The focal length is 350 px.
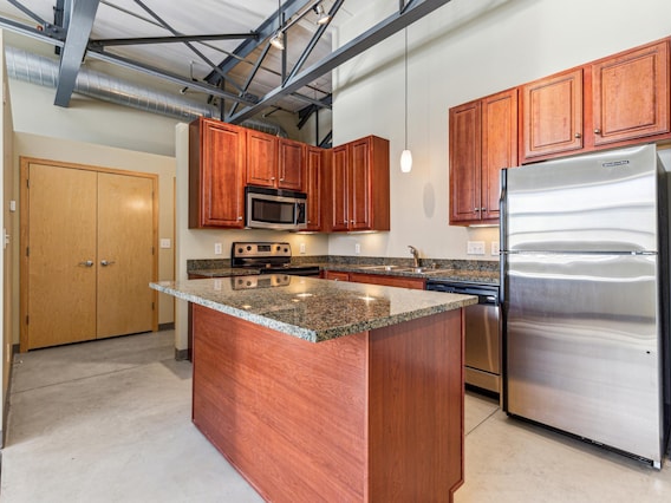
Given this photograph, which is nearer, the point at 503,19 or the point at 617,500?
the point at 617,500

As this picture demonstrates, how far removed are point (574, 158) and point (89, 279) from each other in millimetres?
5178

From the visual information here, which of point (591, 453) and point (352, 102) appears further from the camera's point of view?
point (352, 102)

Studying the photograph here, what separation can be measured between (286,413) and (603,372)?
1.84 m

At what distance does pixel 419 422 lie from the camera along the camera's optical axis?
134cm

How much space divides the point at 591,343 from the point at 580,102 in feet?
5.36

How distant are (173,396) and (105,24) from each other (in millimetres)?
4324

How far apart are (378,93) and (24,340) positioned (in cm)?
503

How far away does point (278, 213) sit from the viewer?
13.8 feet

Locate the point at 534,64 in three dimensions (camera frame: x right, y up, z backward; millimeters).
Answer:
(1698, 1597, -2953)

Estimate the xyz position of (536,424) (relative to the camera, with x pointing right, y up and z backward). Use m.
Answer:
(1.34, -1.15, -2.30)

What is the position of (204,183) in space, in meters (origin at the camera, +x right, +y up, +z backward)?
(-1.37, 0.71, -3.63)

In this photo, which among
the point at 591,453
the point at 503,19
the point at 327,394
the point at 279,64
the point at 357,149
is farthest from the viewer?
the point at 279,64

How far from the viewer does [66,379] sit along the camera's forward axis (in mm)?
3143

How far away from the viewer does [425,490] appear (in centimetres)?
138

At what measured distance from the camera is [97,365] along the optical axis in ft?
11.6

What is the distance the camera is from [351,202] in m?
4.29

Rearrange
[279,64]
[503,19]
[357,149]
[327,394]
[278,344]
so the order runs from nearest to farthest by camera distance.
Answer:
[327,394] < [278,344] < [503,19] < [357,149] < [279,64]

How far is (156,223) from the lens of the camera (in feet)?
16.0

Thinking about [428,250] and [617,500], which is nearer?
[617,500]

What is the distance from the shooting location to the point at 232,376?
1897 mm

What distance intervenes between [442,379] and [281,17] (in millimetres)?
3945

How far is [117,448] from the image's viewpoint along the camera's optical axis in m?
2.07
